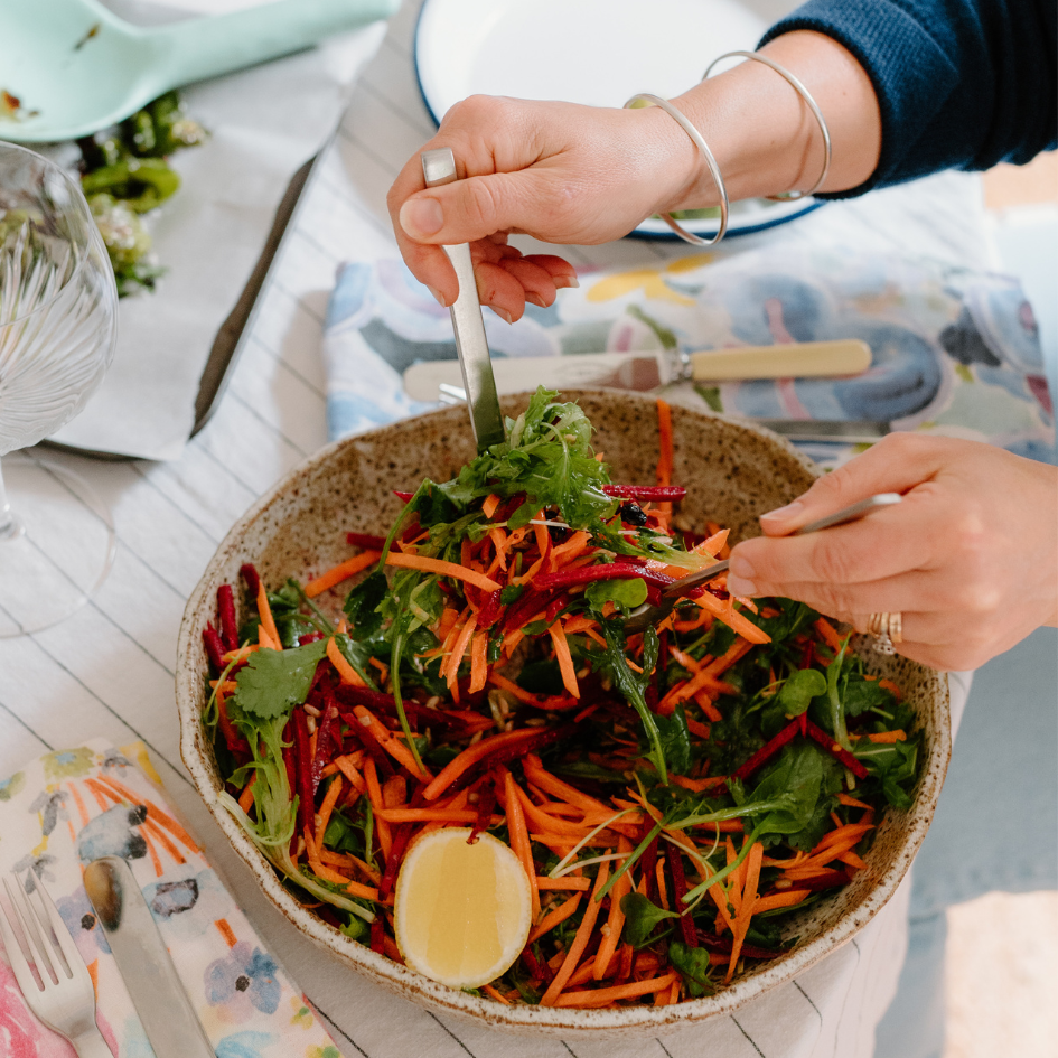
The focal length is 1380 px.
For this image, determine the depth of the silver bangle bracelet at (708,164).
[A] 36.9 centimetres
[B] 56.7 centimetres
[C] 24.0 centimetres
B
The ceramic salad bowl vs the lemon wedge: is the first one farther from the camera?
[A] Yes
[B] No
A
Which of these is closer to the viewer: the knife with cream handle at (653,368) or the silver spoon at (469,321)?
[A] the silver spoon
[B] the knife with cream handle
A
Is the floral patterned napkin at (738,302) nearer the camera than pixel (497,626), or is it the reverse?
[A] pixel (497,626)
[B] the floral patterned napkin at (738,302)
A
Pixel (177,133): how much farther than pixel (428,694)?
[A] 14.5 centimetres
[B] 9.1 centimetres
A
